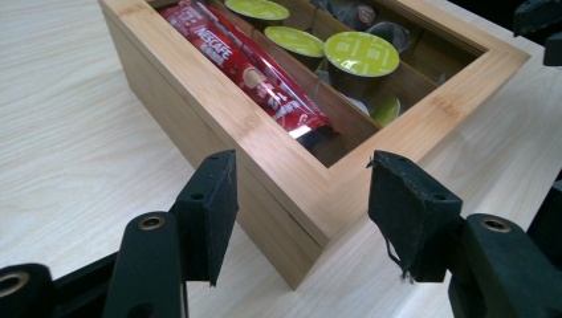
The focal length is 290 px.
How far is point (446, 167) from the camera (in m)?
0.254
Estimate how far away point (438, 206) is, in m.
0.068
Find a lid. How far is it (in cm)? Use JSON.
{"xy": [362, 54], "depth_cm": 19.9}
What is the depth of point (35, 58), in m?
0.277
